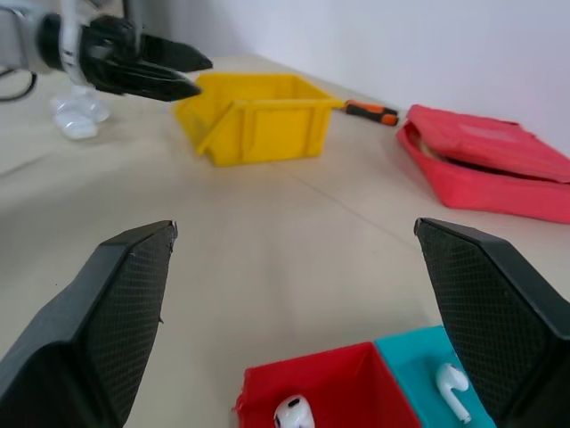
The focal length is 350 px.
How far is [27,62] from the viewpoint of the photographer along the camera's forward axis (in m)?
0.30

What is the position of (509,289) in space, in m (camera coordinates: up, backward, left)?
(-0.014, -0.063, -0.042)

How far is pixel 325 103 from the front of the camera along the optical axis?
42.4 centimetres

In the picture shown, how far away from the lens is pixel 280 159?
1.520 feet

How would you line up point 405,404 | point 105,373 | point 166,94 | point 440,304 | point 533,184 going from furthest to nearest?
point 533,184 → point 166,94 → point 405,404 → point 440,304 → point 105,373

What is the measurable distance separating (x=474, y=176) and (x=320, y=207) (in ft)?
0.62

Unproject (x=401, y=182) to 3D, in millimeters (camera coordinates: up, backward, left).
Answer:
(42, -460, -160)

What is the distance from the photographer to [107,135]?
18.02 inches

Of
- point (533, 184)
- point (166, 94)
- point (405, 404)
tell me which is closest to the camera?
point (405, 404)

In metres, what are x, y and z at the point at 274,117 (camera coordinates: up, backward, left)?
(0.114, -0.411, 0.005)

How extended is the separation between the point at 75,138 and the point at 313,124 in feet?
0.96

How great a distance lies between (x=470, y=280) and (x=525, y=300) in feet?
0.05

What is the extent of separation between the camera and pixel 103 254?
2.76 inches

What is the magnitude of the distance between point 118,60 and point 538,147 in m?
0.50

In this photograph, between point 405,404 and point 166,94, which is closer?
point 405,404

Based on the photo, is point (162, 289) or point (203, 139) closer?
point (162, 289)

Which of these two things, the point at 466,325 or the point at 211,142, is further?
the point at 211,142

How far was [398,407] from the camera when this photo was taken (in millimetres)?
172

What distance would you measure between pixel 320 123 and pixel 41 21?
0.30 meters

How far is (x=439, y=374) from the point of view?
0.20 m

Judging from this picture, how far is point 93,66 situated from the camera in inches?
11.42

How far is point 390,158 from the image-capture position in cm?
52.2

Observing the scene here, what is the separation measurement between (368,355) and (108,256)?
166mm
